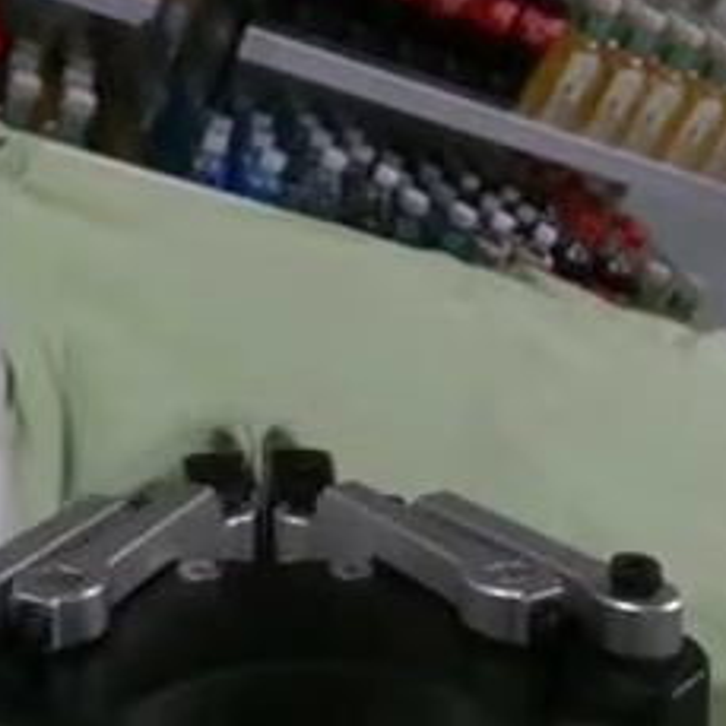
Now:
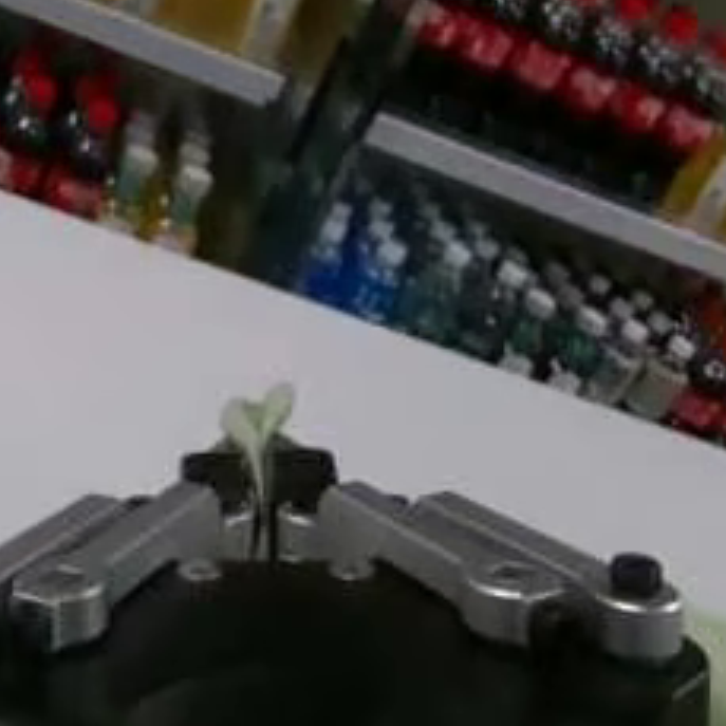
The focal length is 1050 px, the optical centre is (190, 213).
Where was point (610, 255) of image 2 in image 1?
[477, 153]
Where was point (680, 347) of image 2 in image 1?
[544, 234]
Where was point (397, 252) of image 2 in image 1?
[278, 160]
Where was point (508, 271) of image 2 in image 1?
[384, 173]
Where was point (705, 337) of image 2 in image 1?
[568, 224]
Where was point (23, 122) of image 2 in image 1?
out of view
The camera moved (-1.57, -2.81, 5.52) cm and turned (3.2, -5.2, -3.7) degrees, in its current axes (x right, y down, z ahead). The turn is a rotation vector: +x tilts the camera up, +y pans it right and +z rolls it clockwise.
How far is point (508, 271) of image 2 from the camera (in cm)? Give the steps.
In image 1: (384, 173)
Lens distortion: small
Corrected for the turn = (384, 173) rotated by (-3.2, 5.2, 3.7) degrees = (485, 247)
Parallax in y = 247 − 271 = -24 px
Pixels from centre = 247 − 213 = 34 px
Depth = (focal length × move down − pixels from centre × move ahead) / parallax = (1050 × (-2.81) − 34 × 5.52) / (-24) = (-2950.5 − 187.68) / (-24) = -3138.18 / (-24) = 130.8 cm
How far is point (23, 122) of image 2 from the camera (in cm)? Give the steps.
In image 1: out of view, so can't triangulate
Depth by eye ≈ 119.2 cm
